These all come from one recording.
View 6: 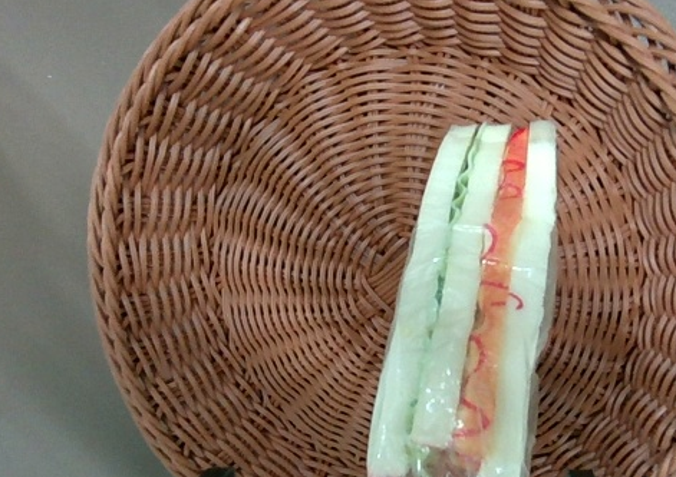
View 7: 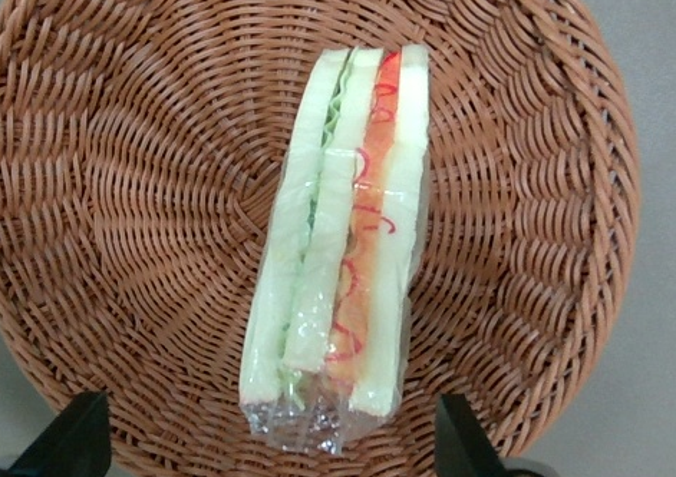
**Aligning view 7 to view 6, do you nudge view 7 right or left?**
right

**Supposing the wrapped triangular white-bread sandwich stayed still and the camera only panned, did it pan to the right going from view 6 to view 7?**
yes

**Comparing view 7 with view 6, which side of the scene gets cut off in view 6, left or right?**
right

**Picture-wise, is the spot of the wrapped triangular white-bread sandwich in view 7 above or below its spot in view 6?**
above

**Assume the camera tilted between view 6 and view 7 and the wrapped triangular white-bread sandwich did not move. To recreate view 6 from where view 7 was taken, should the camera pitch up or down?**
up

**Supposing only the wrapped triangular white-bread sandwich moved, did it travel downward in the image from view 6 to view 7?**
no

